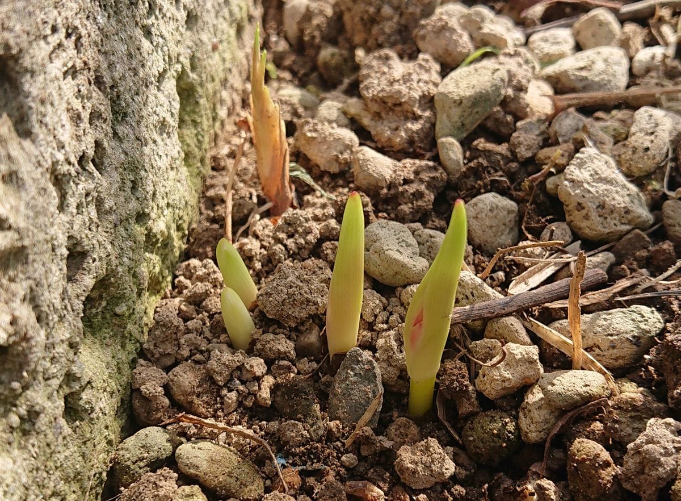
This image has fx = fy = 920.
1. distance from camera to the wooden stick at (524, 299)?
Roughly 32.8 cm.
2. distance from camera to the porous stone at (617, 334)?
Roughly 32.0 cm.
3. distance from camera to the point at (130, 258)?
Roughly 30.8 cm.
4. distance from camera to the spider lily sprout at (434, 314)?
Roughly 28.4 cm.
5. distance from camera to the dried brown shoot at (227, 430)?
Roughly 30.4 cm.
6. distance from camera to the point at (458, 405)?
Roughly 31.2 cm.
